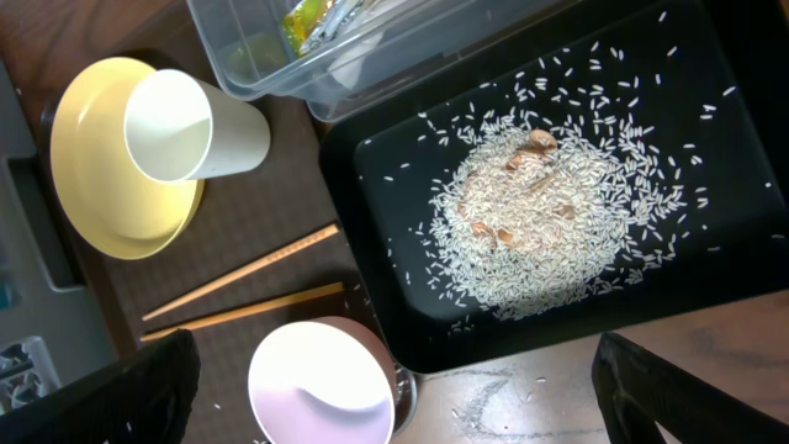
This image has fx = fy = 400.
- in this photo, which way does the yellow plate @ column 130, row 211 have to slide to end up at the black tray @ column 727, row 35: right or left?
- right
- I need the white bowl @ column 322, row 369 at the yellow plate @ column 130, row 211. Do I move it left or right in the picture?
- left
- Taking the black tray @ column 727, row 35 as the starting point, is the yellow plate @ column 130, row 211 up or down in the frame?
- down
